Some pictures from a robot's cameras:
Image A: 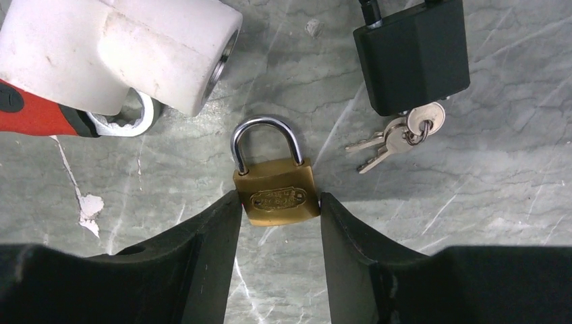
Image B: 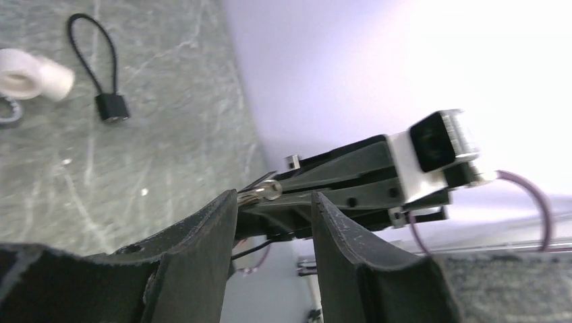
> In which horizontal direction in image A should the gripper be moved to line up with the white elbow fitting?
left
